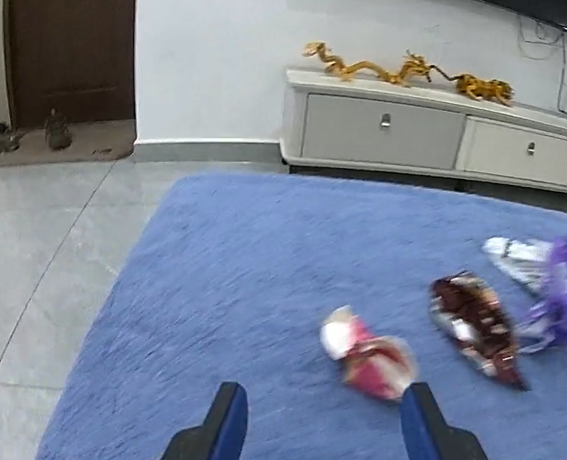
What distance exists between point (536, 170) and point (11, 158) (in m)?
2.411

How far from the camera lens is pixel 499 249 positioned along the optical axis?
0.364m

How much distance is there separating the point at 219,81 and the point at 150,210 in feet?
1.918

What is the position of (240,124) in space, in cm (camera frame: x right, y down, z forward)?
(-17.7, -42.7, 169.9)

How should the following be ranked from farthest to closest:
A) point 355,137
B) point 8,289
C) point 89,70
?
point 89,70 > point 355,137 > point 8,289

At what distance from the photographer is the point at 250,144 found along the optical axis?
5.696 feet

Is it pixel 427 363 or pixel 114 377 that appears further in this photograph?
pixel 427 363

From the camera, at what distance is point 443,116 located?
143.6 cm

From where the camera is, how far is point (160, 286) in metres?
0.321

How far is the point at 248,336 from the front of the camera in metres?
0.281

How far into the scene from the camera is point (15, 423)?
65.8 centimetres

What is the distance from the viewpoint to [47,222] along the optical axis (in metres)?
1.313

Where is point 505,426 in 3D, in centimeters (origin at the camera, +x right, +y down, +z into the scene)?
(13.5, 11.9, 21.8)

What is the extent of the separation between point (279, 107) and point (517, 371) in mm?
1555

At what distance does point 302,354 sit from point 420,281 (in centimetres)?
13.1

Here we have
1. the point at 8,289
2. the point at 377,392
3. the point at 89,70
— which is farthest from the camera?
the point at 89,70

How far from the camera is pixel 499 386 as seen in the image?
0.246m

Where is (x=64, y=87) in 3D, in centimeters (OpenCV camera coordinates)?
(-122.5, -81.6, 208.2)

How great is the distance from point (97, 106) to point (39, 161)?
0.546 m

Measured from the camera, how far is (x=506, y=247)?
0.361 metres

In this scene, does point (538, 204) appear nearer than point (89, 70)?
Yes

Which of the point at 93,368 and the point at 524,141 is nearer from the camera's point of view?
the point at 93,368

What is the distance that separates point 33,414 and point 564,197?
87.91 inches
